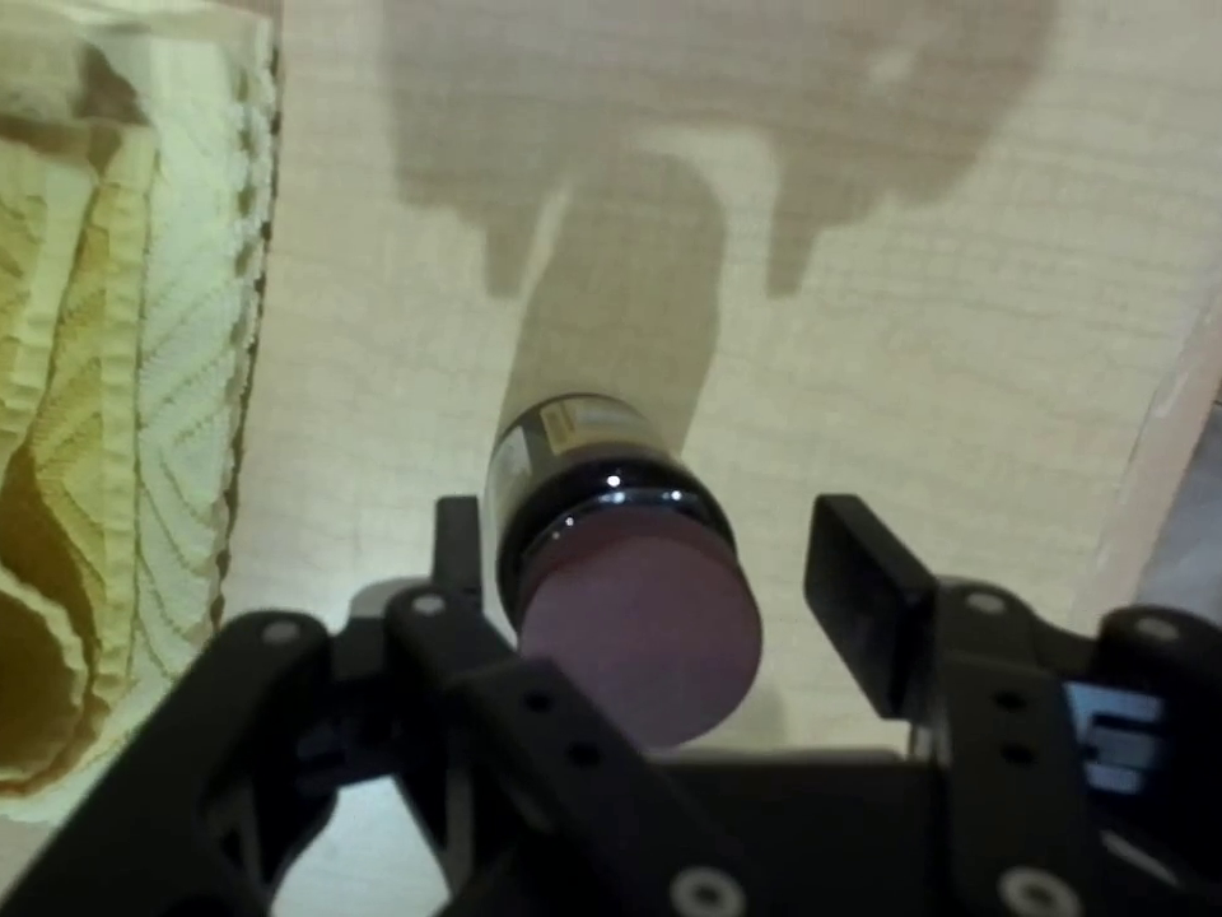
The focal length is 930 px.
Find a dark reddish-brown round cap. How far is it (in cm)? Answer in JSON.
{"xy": [632, 596], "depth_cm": 14.6}
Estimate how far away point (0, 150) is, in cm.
17.2
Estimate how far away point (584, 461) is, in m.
0.173
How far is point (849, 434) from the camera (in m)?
0.240
